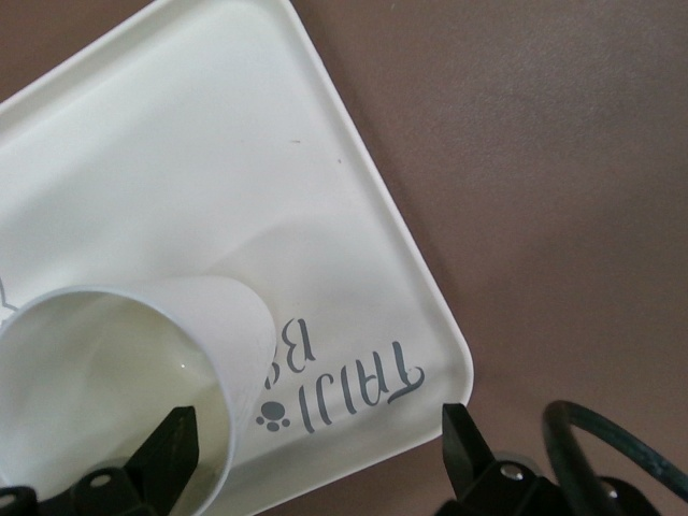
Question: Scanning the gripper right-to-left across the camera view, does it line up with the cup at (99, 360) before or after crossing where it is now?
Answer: After.

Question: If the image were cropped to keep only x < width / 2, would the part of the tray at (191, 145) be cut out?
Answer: No.

